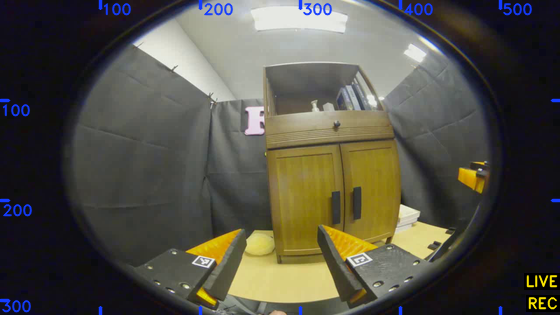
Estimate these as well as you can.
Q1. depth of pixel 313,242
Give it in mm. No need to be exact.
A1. 456 mm

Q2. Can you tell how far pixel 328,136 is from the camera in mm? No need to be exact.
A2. 492 mm

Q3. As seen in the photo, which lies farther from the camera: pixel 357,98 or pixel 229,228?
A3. pixel 229,228

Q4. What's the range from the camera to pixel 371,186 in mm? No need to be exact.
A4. 438 mm

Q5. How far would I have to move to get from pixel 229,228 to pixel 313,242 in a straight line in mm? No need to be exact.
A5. 948 mm

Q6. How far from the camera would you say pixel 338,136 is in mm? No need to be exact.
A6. 487 mm

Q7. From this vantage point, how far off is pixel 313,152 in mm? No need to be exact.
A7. 495 mm

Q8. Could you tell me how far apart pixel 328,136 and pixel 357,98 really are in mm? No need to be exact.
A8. 433 mm

